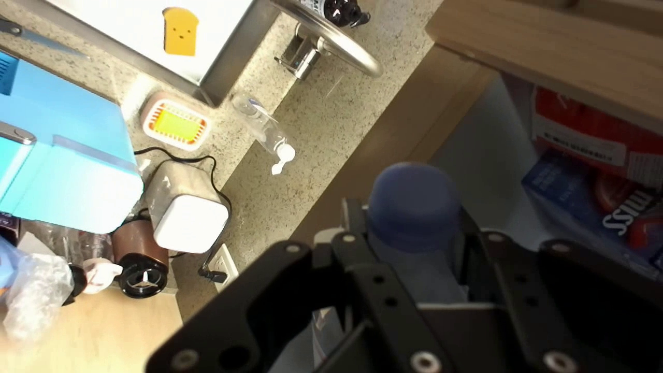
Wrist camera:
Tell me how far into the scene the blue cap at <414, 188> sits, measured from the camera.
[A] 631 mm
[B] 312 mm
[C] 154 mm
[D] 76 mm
C
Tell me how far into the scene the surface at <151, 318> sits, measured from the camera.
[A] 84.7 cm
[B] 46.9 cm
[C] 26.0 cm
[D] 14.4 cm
A
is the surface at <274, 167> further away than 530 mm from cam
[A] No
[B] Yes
B
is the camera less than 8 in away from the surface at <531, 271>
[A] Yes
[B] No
A
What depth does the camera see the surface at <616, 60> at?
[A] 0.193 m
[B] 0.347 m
A
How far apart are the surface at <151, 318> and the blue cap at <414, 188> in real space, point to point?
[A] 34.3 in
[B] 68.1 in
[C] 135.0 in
A
